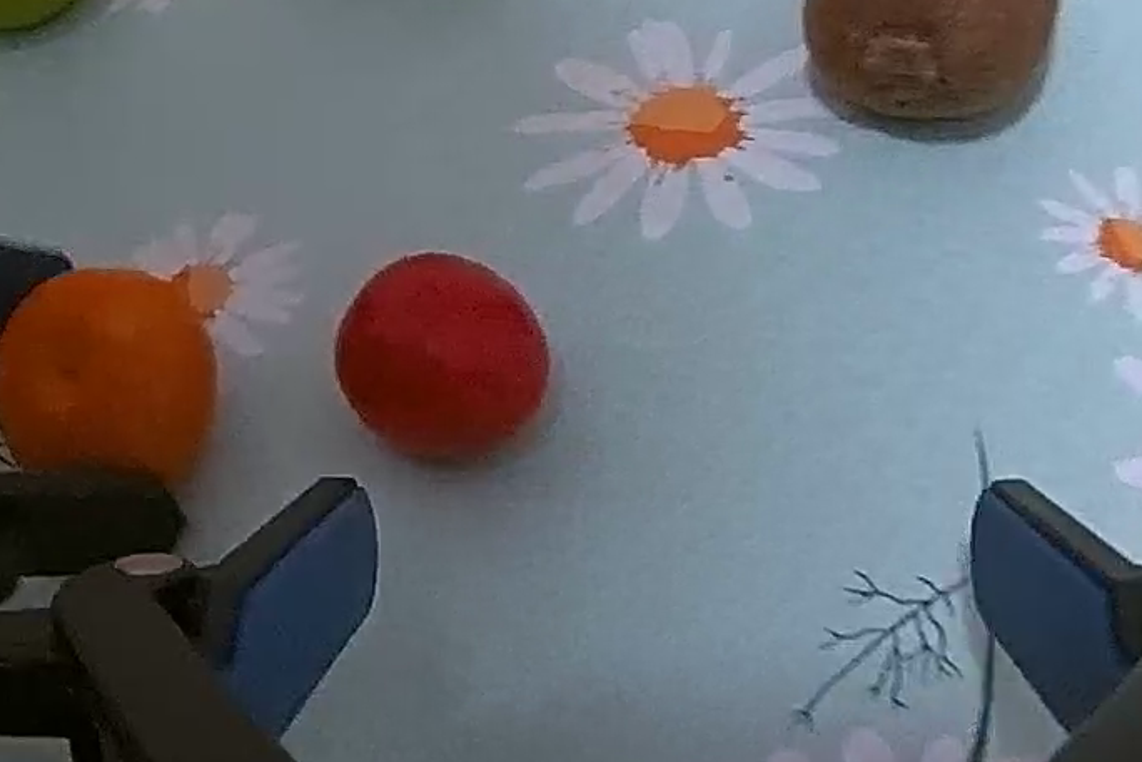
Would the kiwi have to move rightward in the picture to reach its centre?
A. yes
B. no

B

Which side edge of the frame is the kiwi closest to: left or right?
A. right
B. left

A

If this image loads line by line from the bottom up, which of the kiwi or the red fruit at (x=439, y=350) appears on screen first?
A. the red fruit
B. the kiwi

A

